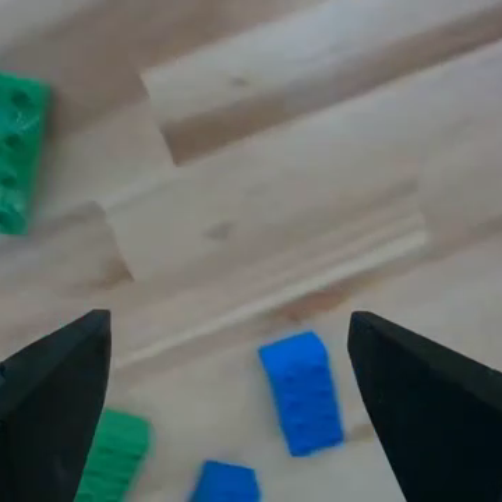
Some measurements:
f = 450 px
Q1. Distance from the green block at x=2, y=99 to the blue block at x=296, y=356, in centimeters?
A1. Going straight from the blue block at x=296, y=356 to the green block at x=2, y=99 covers 18.0 cm.

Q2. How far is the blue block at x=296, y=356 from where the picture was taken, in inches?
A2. In this image, the depth of the blue block at x=296, y=356 is roughly 9.2 in.

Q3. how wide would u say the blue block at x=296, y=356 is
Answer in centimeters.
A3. The real-world width of the blue block at x=296, y=356 is close to 3.2 cm.

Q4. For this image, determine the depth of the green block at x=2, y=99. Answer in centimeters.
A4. The camera is separated from the green block at x=2, y=99 by 17.4 cm.

